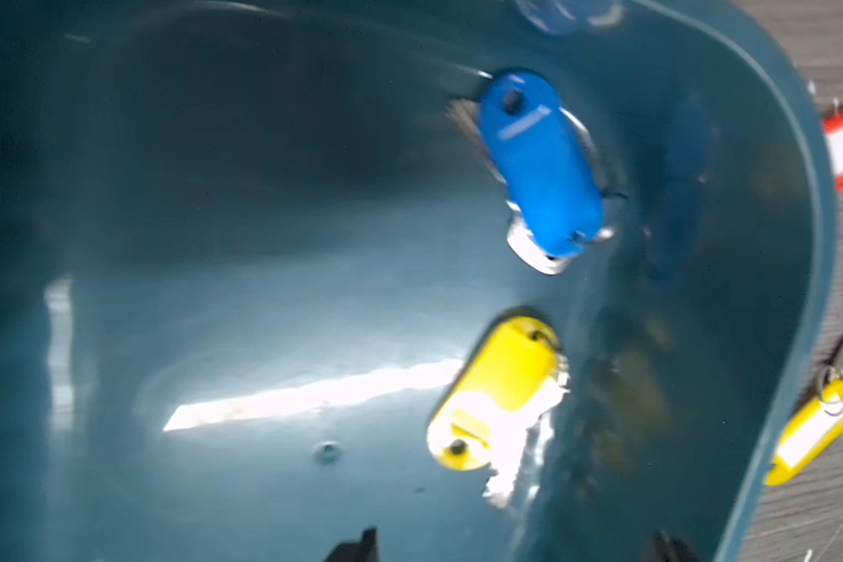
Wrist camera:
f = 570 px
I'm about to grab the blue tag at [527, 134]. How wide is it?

I'd estimate 2.1 centimeters.

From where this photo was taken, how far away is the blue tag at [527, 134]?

The blue tag at [527, 134] sits about 14.0 centimeters away.

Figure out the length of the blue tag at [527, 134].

Roughly 4.7 centimeters.

